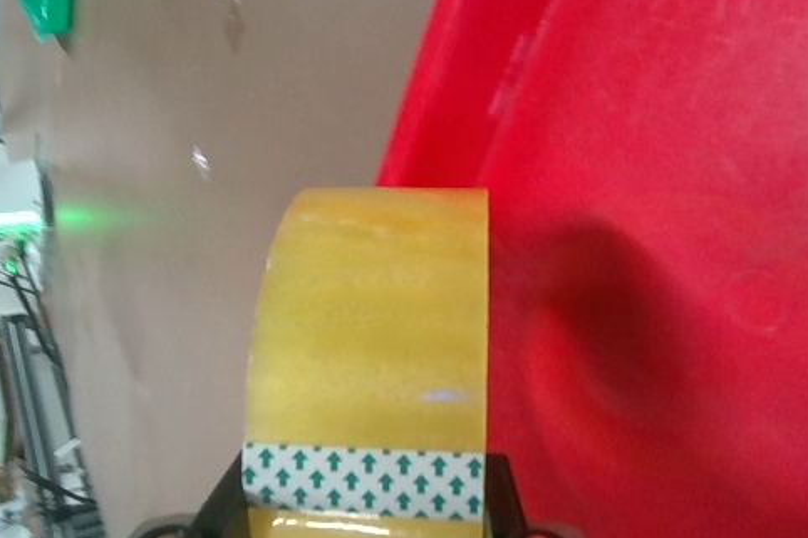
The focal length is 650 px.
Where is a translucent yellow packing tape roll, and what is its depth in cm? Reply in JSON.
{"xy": [366, 431], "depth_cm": 12.6}
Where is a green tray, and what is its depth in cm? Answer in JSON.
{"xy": [49, 22], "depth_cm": 84.6}
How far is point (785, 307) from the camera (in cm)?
16.1
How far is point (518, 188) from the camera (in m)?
0.23
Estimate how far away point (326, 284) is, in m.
0.14
